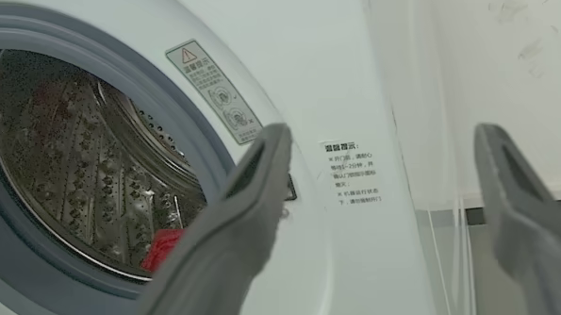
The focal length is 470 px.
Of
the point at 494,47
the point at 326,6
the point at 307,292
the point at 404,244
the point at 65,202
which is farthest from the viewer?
the point at 494,47

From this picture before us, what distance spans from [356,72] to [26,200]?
1.555 feet

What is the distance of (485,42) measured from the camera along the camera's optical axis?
2.608 ft

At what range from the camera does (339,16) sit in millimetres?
261

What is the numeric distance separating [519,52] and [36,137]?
0.77 metres

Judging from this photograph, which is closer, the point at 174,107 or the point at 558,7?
the point at 174,107

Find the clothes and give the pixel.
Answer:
(161,247)

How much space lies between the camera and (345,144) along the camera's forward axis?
0.30 m

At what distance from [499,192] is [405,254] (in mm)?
253

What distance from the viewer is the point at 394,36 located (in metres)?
0.31

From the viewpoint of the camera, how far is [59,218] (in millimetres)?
633

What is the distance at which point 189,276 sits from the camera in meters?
0.08

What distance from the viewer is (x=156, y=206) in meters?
0.79

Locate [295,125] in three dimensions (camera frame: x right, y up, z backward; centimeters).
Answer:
(1.0, 2.1, -30.5)

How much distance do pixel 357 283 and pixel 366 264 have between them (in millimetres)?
20

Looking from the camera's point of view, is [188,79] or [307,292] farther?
[307,292]

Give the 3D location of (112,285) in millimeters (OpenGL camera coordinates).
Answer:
(-183, -141, -581)

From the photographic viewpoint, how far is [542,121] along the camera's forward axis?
0.82 metres
